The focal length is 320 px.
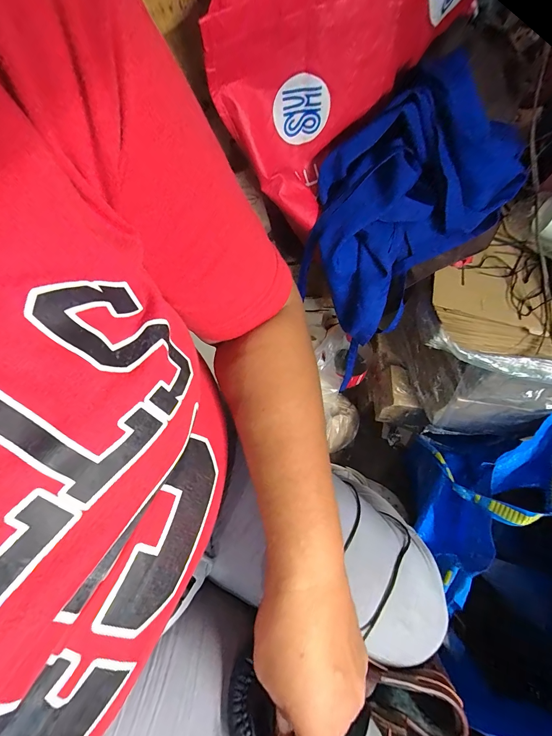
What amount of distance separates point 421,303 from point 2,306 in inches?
17.38

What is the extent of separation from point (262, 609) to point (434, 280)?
0.403 metres

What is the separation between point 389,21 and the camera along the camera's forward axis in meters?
0.299

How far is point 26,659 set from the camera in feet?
0.400

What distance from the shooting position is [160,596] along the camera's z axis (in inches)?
7.39

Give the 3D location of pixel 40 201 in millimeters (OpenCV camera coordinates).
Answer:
(-79, -56, 108)

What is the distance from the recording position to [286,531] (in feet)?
0.682

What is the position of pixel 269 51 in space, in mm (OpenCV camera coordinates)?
(-6, -293, 296)

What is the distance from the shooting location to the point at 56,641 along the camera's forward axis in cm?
13.9

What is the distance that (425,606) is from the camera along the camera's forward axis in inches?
10.73

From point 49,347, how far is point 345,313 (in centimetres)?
40.5

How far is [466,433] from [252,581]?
46.0cm

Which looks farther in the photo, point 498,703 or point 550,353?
point 498,703

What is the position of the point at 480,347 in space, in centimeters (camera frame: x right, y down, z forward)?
(26.8, -2.7, 42.2)

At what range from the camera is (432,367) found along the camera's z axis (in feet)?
1.913

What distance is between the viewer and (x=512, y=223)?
46.9cm

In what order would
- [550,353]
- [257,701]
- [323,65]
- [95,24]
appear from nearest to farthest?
[95,24] < [257,701] < [323,65] < [550,353]

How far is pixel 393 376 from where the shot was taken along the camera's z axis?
633mm

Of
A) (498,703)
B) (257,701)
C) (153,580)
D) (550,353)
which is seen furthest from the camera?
(498,703)

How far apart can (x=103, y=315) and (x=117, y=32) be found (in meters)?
0.105

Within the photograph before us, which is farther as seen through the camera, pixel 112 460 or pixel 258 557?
pixel 258 557

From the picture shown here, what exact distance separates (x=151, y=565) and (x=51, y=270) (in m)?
0.161
